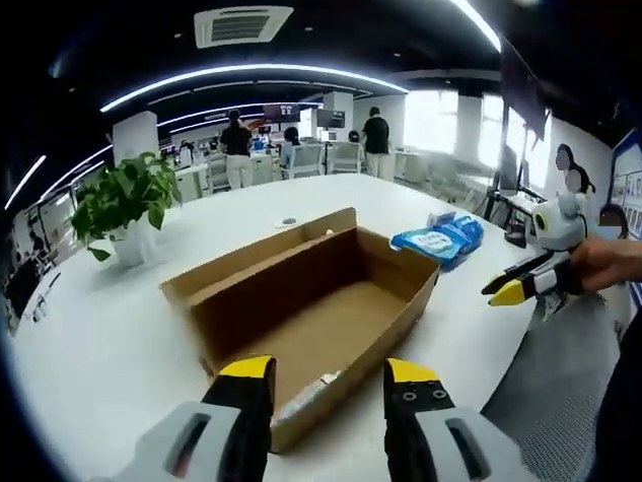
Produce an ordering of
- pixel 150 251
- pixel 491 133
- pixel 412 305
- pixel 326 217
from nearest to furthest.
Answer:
pixel 412 305 → pixel 326 217 → pixel 150 251 → pixel 491 133

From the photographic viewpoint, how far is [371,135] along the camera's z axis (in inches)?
118.22

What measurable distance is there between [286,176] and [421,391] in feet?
9.481

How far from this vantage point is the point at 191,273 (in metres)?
0.322

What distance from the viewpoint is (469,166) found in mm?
3192

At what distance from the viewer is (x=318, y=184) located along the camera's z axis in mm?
1016

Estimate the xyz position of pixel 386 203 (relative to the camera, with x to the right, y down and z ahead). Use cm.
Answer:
(24.0, -14.1, 75.2)

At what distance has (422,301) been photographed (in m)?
0.241

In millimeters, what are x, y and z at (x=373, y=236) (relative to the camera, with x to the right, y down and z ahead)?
(82, -7, 327)

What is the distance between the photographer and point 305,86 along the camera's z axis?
4366 mm

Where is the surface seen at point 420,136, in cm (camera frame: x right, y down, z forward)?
(210.9, -232.3, 388.6)

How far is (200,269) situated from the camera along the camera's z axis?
0.335 m

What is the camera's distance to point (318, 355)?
235 millimetres

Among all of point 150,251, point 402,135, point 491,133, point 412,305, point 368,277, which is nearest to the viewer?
point 412,305

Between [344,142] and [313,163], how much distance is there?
61.8 cm

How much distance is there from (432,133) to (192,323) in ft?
15.934

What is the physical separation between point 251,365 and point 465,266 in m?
0.468

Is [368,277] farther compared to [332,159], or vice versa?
[332,159]

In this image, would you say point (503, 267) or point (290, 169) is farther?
point (290, 169)

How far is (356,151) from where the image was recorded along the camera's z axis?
3047 mm

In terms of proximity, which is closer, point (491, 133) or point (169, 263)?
point (169, 263)

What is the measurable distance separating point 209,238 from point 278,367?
43.5cm

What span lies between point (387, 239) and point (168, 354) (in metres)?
0.374
